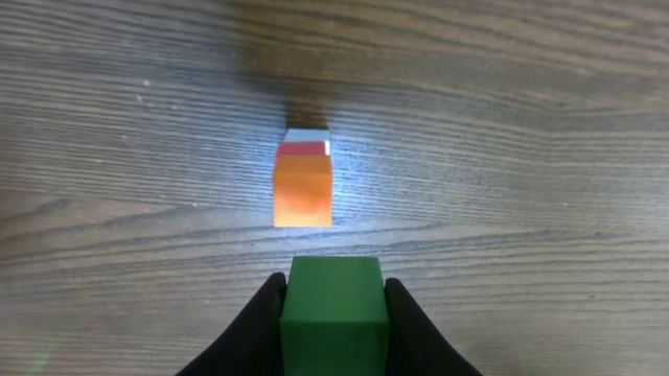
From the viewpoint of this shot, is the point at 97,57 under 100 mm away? no
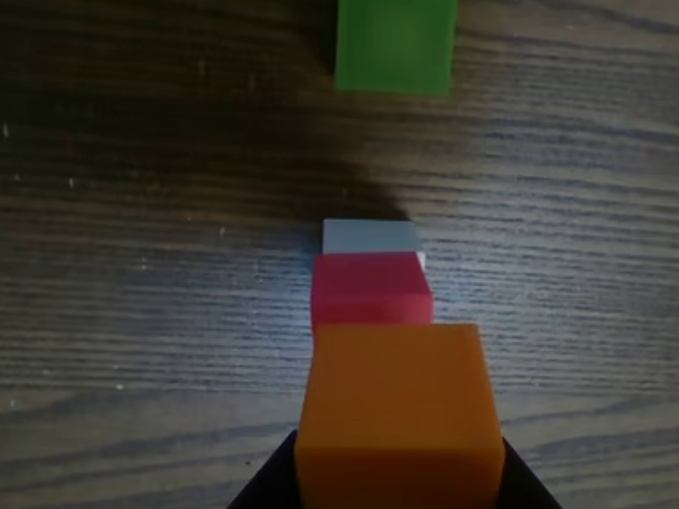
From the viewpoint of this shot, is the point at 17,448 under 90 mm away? no
